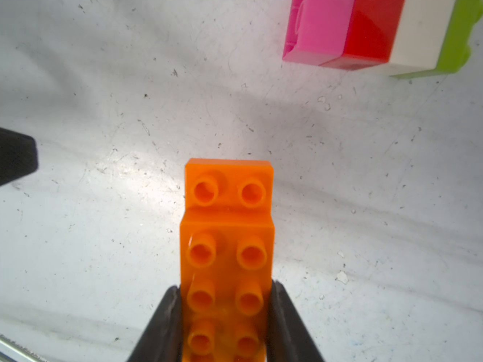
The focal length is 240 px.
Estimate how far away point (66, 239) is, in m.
0.146
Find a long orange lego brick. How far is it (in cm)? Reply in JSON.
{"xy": [225, 240], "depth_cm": 7.5}
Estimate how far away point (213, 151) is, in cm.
13.1
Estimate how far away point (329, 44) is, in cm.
9.0
